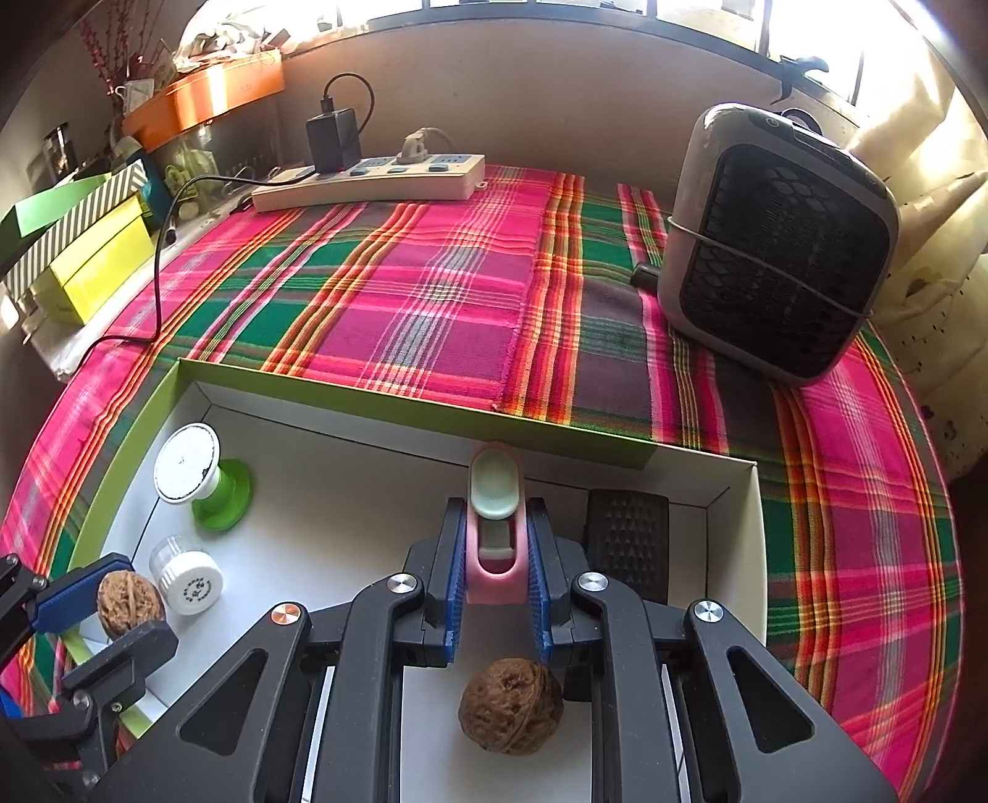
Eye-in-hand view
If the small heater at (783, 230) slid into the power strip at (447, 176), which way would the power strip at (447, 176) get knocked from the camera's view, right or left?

Left.

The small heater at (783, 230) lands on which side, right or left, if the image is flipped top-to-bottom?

Right.

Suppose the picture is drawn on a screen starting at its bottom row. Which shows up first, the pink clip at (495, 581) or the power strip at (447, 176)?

The pink clip.

